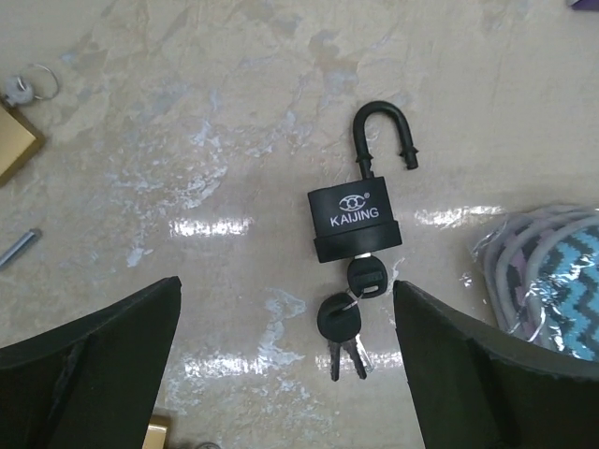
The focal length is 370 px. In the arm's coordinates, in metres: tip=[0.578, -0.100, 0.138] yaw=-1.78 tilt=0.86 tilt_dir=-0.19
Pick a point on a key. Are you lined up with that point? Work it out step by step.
Key: at (367, 271)
Spot straight below the gripper: (294, 263)
Error right in the image: about 0.050 m
Error up in the image: about -0.004 m
Image right, in the arm's axes = (cos(yaw), sin(yaw)) = (cos(-1.78), sin(-1.78)) = (-0.208, -0.978)
Image up, in the arm's axes = (-sin(yaw), cos(yaw)) = (0.978, -0.208)
Move = error right * image right + error up * image up = 0.050 * (-0.208, -0.978) + (-0.004) * (0.978, -0.208) = (-0.014, -0.048) m
Goal = tip + move = (0.578, -0.100) + (-0.014, -0.048) = (0.564, -0.148) m
Distance to move = sqrt((-0.014)^2 + (-0.048)^2) = 0.050 m
Lined up (within 0.02 m)? 0.050 >= 0.02, so no
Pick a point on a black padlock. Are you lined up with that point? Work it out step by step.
Black padlock: at (352, 214)
Spot straight below the gripper: (294, 263)
Error right in the image: about 0.038 m
Error up in the image: about 0.034 m
Image right, in the arm's axes = (cos(yaw), sin(yaw)) = (cos(-1.78), sin(-1.78)) = (-0.208, -0.978)
Image up, in the arm's axes = (-sin(yaw), cos(yaw)) = (0.978, -0.208)
Move = error right * image right + error up * image up = 0.038 * (-0.208, -0.978) + 0.034 * (0.978, -0.208) = (0.025, -0.044) m
Goal = tip + move = (0.578, -0.100) + (0.025, -0.044) = (0.603, -0.144) m
Distance to move = sqrt(0.025^2 + (-0.044)^2) = 0.051 m
Lined up (within 0.02 m)? 0.051 >= 0.02, so no
